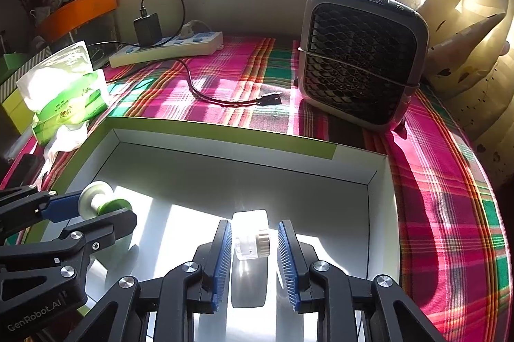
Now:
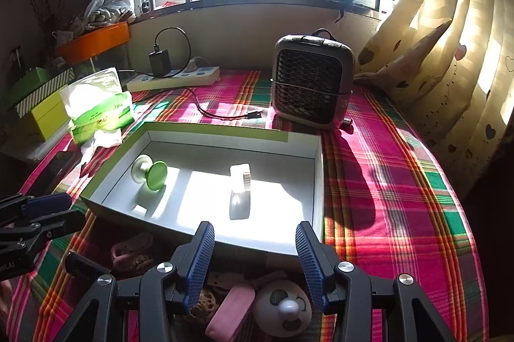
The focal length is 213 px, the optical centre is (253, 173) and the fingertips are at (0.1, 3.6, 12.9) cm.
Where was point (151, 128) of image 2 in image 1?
[118, 125]
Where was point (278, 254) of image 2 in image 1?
out of view
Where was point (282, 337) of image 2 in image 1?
out of view
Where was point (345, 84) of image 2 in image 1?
[416, 70]
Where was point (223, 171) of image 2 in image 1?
[222, 206]
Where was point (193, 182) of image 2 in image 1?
[173, 223]
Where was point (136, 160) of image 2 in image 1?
[87, 189]
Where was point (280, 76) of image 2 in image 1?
[315, 44]
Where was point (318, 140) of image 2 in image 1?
[383, 162]
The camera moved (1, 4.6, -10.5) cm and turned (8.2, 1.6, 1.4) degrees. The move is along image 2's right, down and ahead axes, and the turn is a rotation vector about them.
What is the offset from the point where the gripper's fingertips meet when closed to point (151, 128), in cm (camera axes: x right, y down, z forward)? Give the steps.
In image 1: (118, 125)
Lens distortion: too large to triangulate
Depth ≈ 27.5 cm
Right of the camera ≈ -14.6 cm
Down from the camera ≈ -6.5 cm
From the fingertips = (right, down, depth) - fingertips = (-14.6, -6.5, 27.5) - (0.1, 3.6, 12.9) = (-14.7, -10.1, 14.6) cm
Between the fingers? no
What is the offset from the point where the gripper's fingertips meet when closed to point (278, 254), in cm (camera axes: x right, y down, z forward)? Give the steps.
In image 1: out of view, so can't triangulate
Depth ≈ 13.5 cm
Right of the camera ≈ 1.7 cm
Down from the camera ≈ 5.5 cm
From the fingertips = (right, down, depth) - fingertips = (1.7, 5.5, 13.5) - (0.1, 3.6, 12.9) = (1.6, 1.9, 0.6) cm
Between the fingers? no
